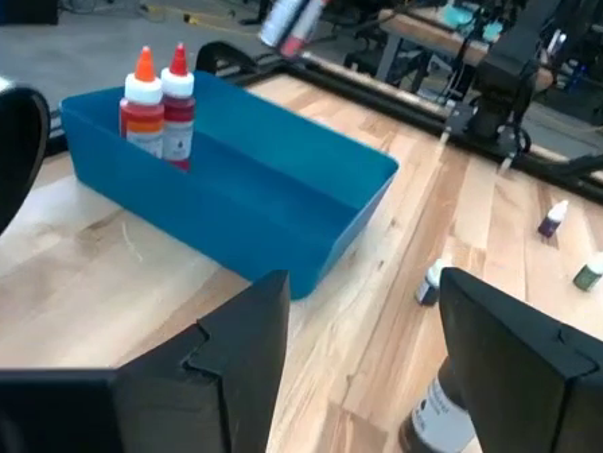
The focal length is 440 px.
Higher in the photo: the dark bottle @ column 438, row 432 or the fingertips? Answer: The fingertips are higher in the photo.
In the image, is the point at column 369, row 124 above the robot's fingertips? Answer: Yes.
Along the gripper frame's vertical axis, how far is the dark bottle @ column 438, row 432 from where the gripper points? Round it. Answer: A correction of 14 centimetres down.
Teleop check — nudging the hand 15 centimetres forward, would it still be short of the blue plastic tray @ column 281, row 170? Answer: Yes
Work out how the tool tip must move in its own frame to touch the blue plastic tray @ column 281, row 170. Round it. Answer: You'd move 6 centimetres to the left, 7 centimetres down and 38 centimetres forward.
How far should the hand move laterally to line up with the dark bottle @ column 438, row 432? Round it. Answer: Estimate: 5 centimetres to the right.
